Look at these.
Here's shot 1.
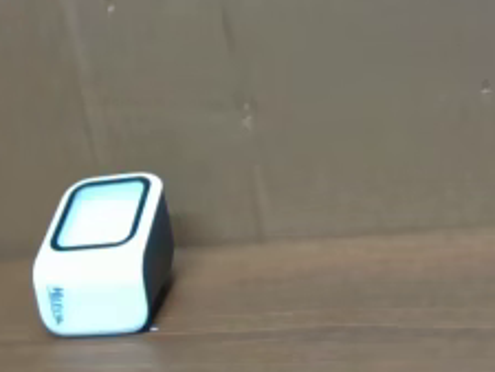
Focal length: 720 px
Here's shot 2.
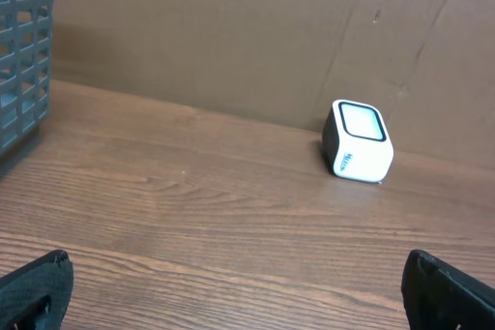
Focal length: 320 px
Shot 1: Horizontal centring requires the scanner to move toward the right.
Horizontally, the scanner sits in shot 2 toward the right.
